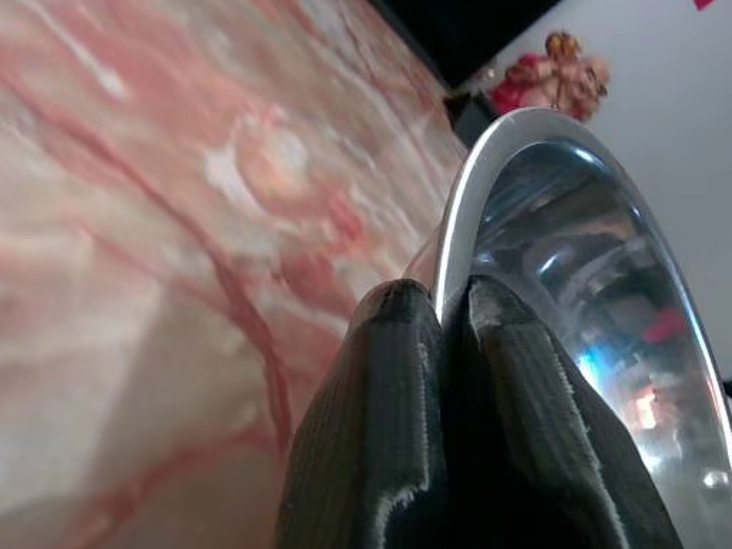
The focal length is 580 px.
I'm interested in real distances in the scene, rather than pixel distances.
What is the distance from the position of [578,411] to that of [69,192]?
197 mm

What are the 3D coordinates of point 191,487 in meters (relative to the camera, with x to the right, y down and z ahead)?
(-0.051, 0.063, 0.174)

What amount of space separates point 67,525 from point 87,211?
0.357 feet

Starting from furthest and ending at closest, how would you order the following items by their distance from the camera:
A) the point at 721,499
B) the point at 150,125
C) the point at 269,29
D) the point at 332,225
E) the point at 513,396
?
the point at 269,29 → the point at 332,225 → the point at 150,125 → the point at 721,499 → the point at 513,396

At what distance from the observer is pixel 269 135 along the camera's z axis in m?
0.361

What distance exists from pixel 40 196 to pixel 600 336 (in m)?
0.196

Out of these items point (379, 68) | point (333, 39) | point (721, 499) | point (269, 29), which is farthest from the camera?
point (379, 68)

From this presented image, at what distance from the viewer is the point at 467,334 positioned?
8.1 cm

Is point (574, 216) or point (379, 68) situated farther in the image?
point (379, 68)

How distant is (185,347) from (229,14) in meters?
0.318

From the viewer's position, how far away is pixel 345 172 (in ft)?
1.387

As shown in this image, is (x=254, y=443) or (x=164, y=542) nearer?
(x=164, y=542)

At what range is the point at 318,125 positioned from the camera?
43.6cm

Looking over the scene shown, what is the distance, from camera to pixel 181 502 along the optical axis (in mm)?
168

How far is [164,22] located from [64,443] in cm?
27.2

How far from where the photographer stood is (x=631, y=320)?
198mm

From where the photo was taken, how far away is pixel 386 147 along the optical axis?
547mm

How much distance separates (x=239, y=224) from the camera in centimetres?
27.5

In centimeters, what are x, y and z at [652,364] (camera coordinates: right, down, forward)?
(10.3, 3.2, 20.2)

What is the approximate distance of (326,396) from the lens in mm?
69

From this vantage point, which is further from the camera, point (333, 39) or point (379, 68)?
point (379, 68)

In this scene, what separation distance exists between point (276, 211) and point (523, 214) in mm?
174

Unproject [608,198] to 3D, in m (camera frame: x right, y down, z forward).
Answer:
(0.074, -0.023, 0.171)
